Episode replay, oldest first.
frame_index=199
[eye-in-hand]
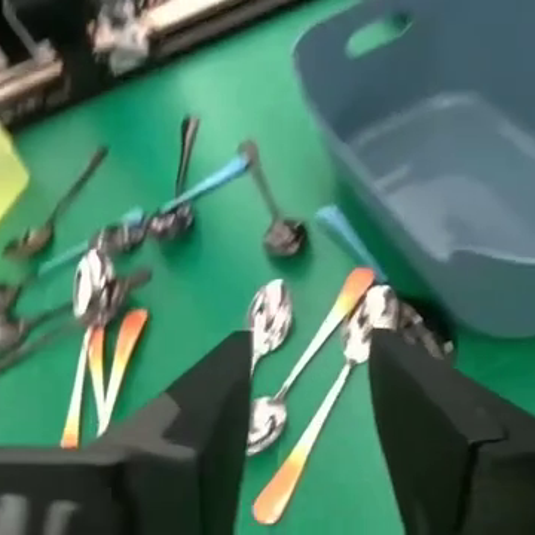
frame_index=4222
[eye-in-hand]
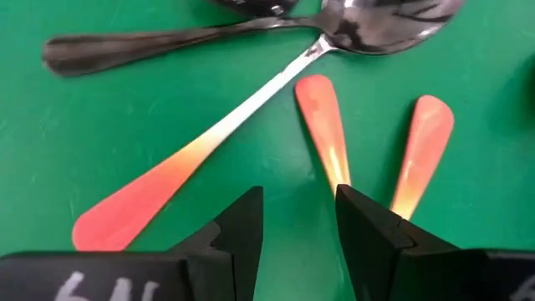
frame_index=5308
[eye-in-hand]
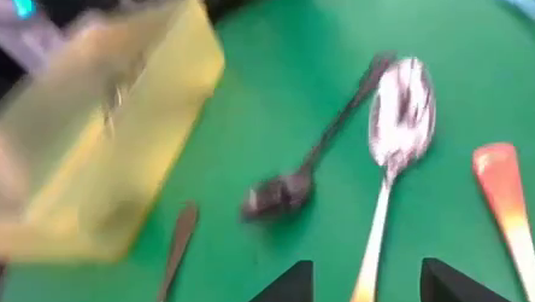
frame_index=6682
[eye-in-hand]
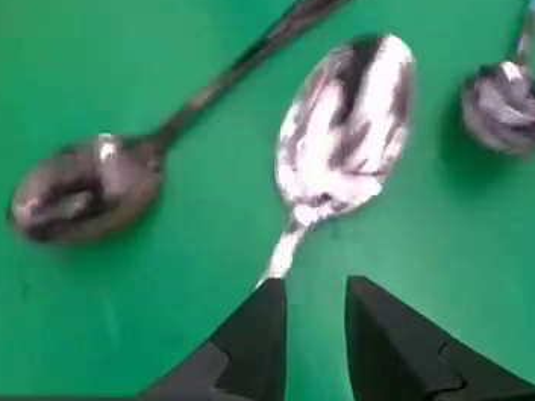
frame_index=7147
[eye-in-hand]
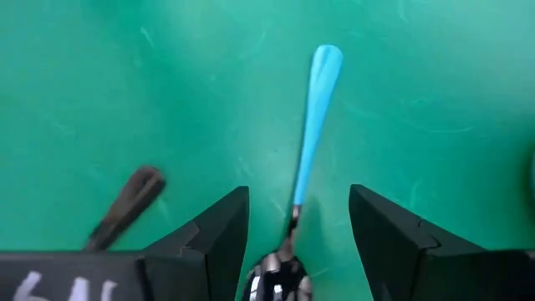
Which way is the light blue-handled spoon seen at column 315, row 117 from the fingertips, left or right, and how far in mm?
right: 17
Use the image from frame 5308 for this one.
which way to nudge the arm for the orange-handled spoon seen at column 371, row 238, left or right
right
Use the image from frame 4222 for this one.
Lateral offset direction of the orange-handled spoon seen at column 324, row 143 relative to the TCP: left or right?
right
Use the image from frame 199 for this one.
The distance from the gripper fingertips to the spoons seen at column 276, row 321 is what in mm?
248
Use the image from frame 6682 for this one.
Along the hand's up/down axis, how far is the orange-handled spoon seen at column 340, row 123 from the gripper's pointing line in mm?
up: 27
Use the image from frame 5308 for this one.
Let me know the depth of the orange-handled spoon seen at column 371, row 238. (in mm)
207
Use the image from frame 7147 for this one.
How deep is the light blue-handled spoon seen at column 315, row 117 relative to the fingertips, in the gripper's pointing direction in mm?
64
